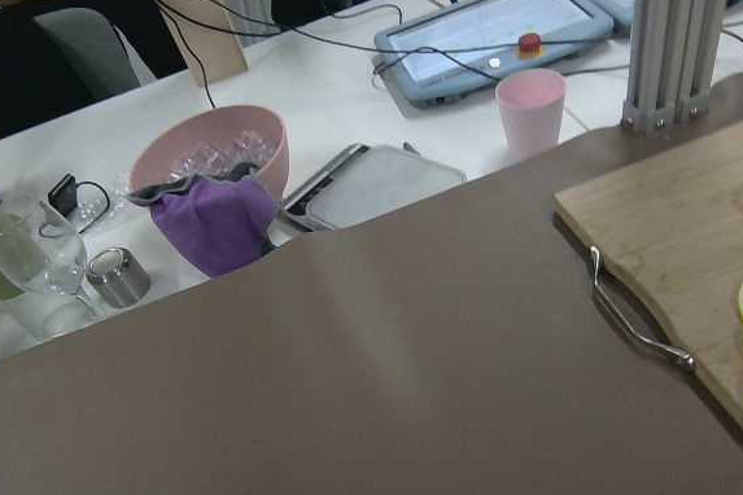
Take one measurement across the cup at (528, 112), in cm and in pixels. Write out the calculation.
True size ~ 6.6 cm
Endpoints: (501, 120), (563, 104)
Size in pixels = sqrt((563 - 501)**2 + (120 - 104)**2) = 64 px
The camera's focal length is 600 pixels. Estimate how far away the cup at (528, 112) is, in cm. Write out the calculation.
Distance = focal length * true size / size in pixels = 600 * 6.6 / 64 = 61.9 cm
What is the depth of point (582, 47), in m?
0.798
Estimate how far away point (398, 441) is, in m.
0.404
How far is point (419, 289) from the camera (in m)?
0.485
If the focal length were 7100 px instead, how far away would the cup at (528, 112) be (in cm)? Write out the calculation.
Distance = focal length * true size / size in pixels = 7100 * 6.6 / 64 = 732.2 cm
